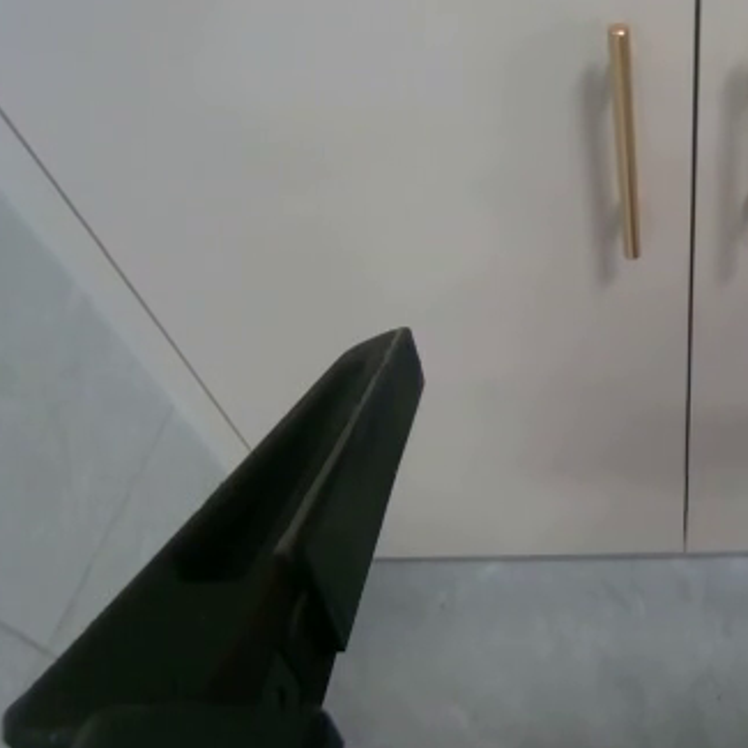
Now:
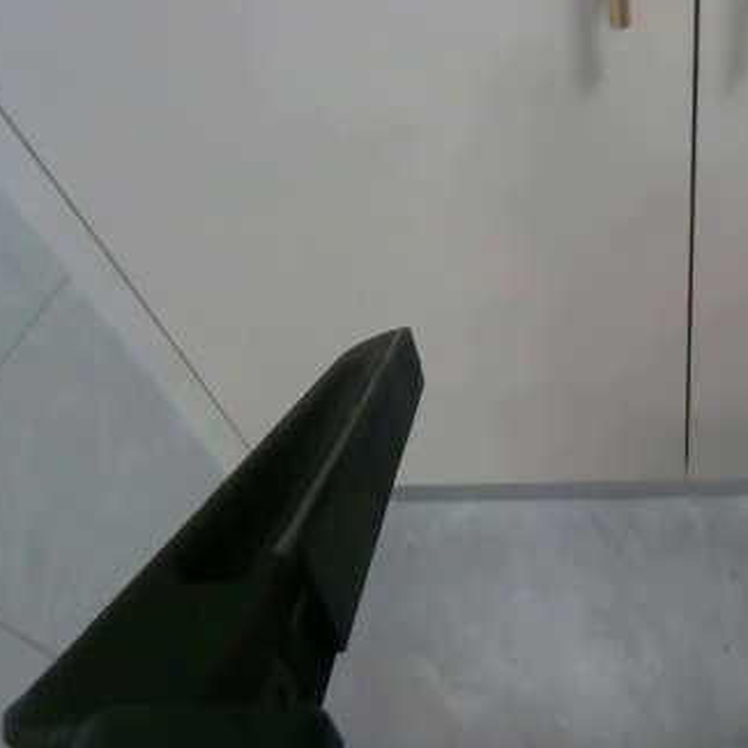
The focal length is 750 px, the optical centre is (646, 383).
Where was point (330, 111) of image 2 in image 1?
[400, 300]
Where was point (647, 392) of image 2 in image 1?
[652, 488]
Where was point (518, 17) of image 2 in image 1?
[554, 242]
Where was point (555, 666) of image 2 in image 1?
[571, 713]
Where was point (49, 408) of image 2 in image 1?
[160, 520]
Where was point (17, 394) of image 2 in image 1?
[139, 514]
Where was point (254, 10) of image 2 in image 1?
[346, 237]
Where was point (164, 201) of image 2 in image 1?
[259, 358]
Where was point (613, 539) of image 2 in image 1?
[620, 597]
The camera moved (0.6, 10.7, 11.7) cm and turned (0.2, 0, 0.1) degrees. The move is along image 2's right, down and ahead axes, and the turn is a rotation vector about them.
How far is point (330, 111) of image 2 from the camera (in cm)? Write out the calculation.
In image 1: (400, 300)
Lens distortion: small
Without the rotation = (400, 300) rotated by (-0.2, 0, -0.1) degrees = (400, 303)
Shift in y = 303 - 111 = 192 px
Pixels from centre = 303 - 383 = -80 px
Depth = (focal length * move down - pixels from centre * move ahead) / shift = (750 * 10.7 - (-80) * 11.7) / 192 = (8025 - (-936)) / 192 = 8961 / 192 = 46.7 cm
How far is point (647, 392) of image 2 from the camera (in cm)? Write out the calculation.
In image 1: (652, 488)
Lens distortion: small
Without the rotation = (652, 488) rotated by (-0.2, 0, -0.1) degrees = (652, 491)
Shift in y = 491 - 392 = 99 px
Pixels from centre = 491 - 383 = 108 px
Depth = (focal length * move down - pixels from centre * move ahead) / shift = (750 * 10.7 - 108 * 11.7) / 99 = (8025 - 1263.6) / 99 = 6761.4 / 99 = 68.3 cm
